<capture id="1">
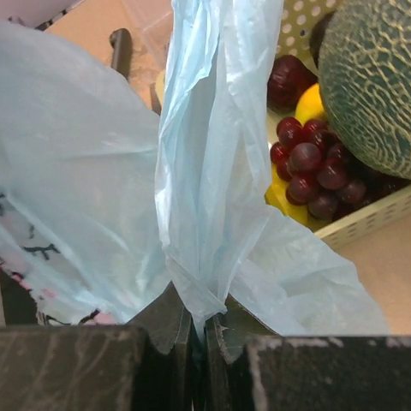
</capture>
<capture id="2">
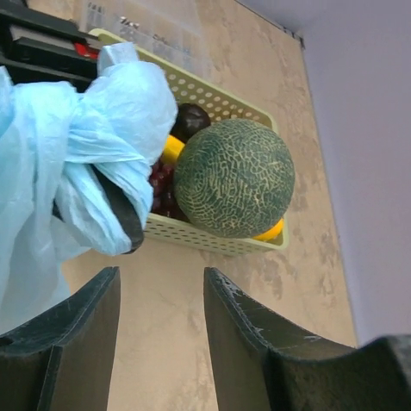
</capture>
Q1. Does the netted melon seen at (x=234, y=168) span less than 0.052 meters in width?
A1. nope

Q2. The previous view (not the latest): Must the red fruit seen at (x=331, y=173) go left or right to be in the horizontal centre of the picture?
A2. left

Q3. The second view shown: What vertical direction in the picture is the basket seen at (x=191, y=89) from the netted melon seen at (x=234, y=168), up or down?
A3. up

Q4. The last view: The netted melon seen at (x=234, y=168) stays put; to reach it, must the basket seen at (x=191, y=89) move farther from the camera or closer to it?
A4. closer

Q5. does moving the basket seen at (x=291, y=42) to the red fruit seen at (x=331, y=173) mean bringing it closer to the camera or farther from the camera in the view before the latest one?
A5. closer

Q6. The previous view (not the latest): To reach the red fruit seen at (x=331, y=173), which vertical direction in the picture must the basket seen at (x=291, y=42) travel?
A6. down

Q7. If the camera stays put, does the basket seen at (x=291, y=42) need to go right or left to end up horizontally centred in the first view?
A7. left

